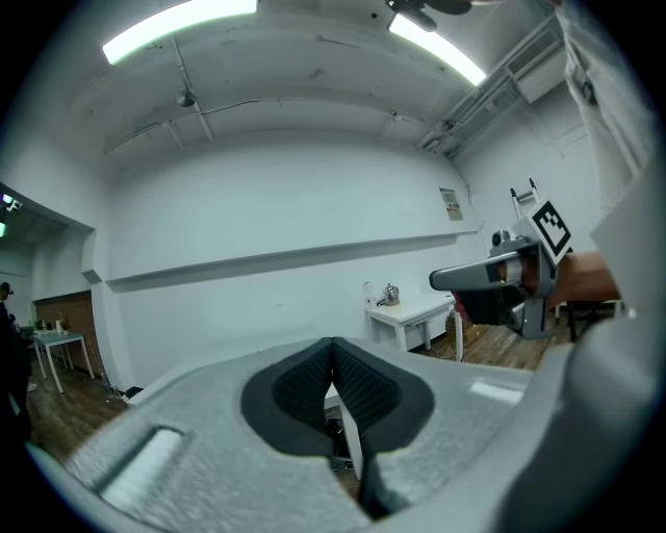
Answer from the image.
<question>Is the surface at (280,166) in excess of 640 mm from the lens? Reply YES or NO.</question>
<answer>YES</answer>
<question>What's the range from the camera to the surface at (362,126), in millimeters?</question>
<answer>Estimated at 1722 mm.</answer>
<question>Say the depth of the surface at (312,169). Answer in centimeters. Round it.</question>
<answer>About 160 cm from the camera.</answer>
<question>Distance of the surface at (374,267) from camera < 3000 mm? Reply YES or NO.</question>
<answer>YES</answer>
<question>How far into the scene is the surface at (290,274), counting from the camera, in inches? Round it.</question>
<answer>61 in.</answer>
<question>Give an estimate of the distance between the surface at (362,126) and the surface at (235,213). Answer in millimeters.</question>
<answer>I'd say 1984 mm.</answer>
